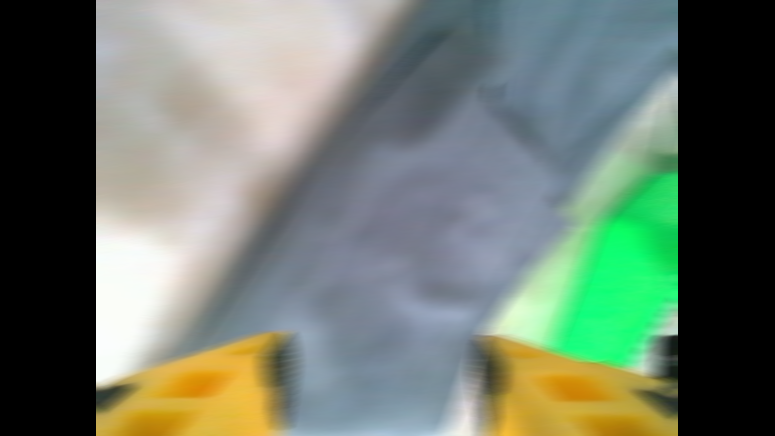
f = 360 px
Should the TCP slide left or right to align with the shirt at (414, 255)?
Right
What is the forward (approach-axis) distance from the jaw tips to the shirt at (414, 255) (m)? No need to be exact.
0.08 m
